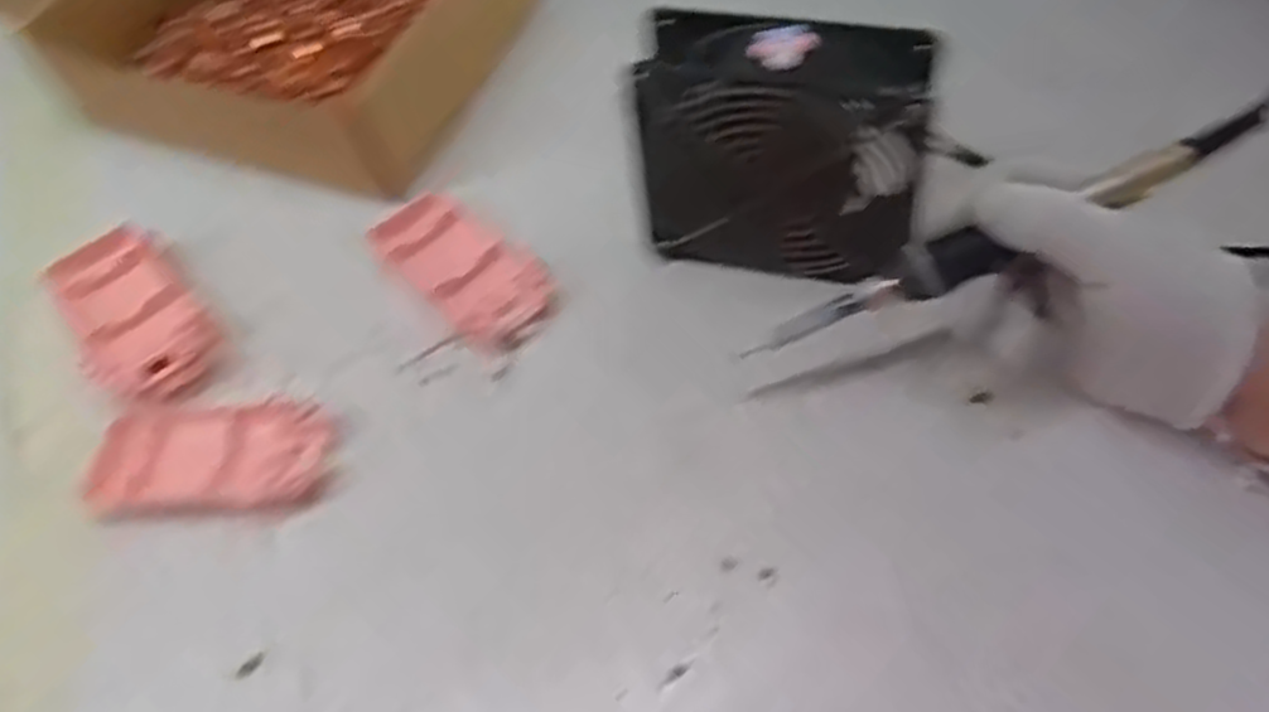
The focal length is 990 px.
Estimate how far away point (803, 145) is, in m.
0.41
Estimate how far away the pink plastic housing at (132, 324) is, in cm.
45.5
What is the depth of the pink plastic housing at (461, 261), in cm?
47.2
